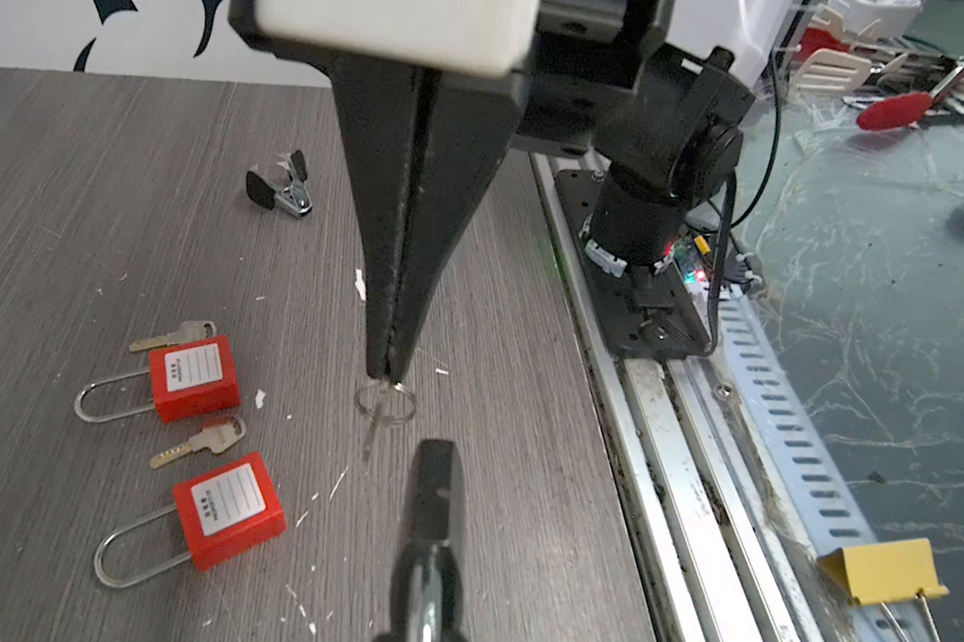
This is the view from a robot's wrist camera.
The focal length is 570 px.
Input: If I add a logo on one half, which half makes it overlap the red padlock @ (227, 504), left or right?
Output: Left.
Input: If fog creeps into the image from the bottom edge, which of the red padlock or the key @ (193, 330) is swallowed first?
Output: The red padlock.
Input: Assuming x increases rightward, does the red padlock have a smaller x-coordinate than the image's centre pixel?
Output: Yes.
